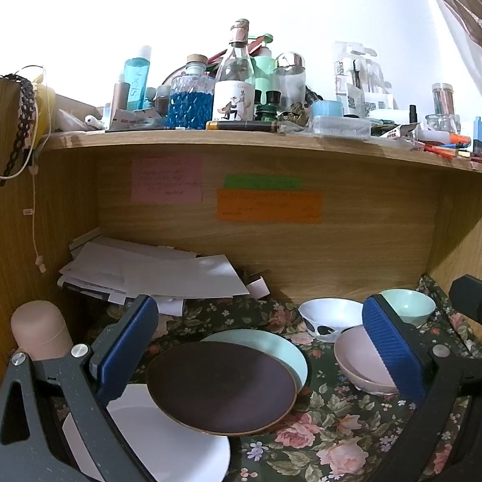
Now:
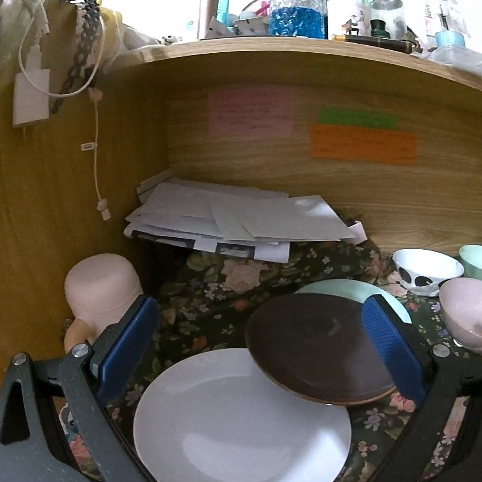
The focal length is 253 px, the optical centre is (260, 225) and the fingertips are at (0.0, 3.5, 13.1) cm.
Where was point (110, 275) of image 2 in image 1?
[45, 317]
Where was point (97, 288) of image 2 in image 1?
[35, 327]
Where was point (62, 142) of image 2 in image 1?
[7, 208]
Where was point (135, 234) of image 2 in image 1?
[65, 285]
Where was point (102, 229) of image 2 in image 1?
[38, 280]
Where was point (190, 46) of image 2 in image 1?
[97, 137]
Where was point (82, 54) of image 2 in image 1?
[20, 141]
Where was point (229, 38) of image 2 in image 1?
[124, 131]
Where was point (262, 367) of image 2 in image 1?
[158, 403]
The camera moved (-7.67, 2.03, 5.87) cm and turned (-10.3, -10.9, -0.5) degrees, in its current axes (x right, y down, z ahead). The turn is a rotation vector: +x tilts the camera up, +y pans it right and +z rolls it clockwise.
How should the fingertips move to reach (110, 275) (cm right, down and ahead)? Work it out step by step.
Match in image 1: (45, 317)
Lens distortion: too large to triangulate
Estimated depth ≈ 20.0 cm
Right of the camera ≈ -13.8 cm
Down from the camera ≈ 4.6 cm
From the fingertips = (right, down, depth) - fingertips = (-13.8, 4.6, 20.0) - (0.0, 3.5, 13.1) = (-13.8, 1.1, 6.9) cm
Would the fingertips close on that exact spot? no
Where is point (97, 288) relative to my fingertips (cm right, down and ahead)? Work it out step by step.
Match in image 1: (35, 327)
Lens distortion: too large to triangulate
Estimated depth ≈ 18.5 cm
Right of the camera ≈ -14.5 cm
Down from the camera ≈ 5.7 cm
From the fingertips = (right, down, depth) - fingertips = (-14.5, 5.7, 18.5) - (0.0, 3.5, 13.1) = (-14.5, 2.2, 5.4) cm
Would the fingertips close on that exact spot? no
